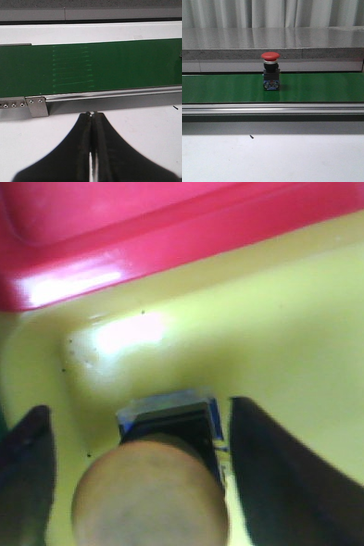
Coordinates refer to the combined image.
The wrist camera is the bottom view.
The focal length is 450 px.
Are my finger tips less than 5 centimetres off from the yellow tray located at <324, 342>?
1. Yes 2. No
2
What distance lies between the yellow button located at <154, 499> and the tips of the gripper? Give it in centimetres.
1.5 centimetres
